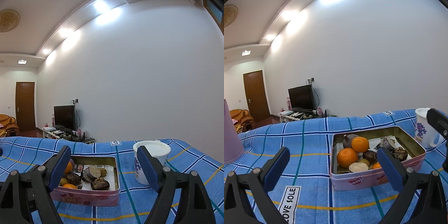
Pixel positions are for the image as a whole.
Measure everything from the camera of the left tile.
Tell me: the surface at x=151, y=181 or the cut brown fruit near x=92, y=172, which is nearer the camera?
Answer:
The surface at x=151, y=181 is nearer the lens.
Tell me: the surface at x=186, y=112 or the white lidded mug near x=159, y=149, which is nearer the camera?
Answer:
The white lidded mug near x=159, y=149 is nearer the lens.
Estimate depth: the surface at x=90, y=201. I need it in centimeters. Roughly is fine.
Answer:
Close to 15 centimeters.
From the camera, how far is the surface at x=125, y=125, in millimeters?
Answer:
1341 millimeters or so.
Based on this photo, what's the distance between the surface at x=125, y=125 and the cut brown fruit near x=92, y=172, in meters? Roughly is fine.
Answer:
About 1.13 meters.
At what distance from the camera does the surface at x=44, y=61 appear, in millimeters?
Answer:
Somewhere near 3063 millimeters.
